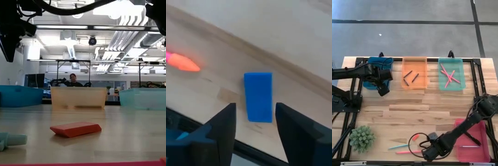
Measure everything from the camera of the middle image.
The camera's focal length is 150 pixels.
Is the fingertip distance to the blue eraser at x=258, y=96 shorter than 3.3 cm? Yep
